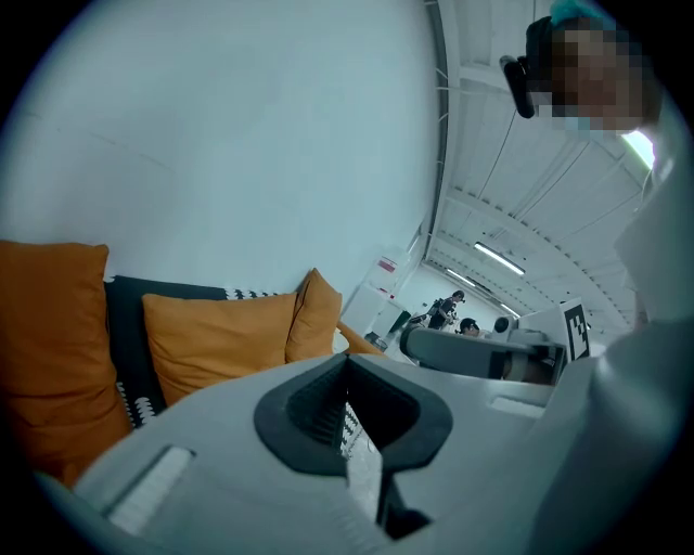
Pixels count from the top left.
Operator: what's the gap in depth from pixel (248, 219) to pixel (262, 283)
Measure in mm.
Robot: 182
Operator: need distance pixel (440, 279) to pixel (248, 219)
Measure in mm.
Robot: 6372
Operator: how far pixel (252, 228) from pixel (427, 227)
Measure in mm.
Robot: 4029
